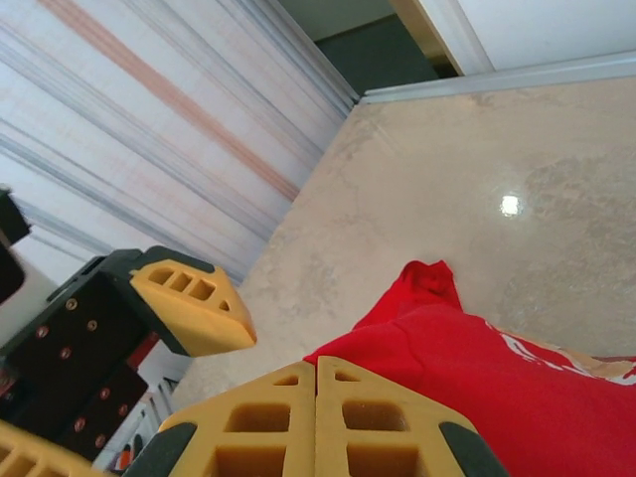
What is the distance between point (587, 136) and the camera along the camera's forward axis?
0.436m

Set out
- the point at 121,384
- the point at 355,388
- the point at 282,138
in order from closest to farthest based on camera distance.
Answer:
the point at 355,388 < the point at 121,384 < the point at 282,138

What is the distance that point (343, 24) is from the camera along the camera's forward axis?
319.9 centimetres

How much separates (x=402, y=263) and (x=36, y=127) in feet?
1.973

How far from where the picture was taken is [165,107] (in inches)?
27.78

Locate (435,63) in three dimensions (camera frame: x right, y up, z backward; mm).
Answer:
(230, 331, -745)

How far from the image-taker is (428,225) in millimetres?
528

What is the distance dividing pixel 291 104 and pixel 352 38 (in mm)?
2656

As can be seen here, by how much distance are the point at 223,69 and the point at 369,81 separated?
197.8 centimetres

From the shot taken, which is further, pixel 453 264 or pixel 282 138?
pixel 282 138

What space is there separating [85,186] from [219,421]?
0.718 m

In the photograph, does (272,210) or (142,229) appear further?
(272,210)

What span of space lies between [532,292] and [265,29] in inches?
26.47

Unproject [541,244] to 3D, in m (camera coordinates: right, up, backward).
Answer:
(0.237, -0.009, -0.409)

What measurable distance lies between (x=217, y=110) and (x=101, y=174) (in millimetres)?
239

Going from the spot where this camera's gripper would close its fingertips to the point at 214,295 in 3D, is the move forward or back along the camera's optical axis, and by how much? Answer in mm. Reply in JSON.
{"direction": "forward", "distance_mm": 84}

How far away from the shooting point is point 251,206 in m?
0.835

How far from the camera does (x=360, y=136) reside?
76.8 cm

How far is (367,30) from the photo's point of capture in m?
3.001

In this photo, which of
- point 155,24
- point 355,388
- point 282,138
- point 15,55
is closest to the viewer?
point 355,388

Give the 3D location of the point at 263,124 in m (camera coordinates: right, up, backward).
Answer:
(-0.107, 0.231, -0.811)

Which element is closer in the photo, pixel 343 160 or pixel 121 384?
pixel 121 384

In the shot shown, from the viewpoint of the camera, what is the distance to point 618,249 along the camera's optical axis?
1.169 ft

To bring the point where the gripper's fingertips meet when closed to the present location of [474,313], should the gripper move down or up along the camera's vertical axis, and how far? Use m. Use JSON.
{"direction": "down", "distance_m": 0.049}

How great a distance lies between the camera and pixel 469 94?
0.609m

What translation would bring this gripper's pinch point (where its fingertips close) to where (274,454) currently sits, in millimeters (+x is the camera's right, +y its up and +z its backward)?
(-7, 1, 35)

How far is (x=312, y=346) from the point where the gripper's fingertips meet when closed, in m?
0.483
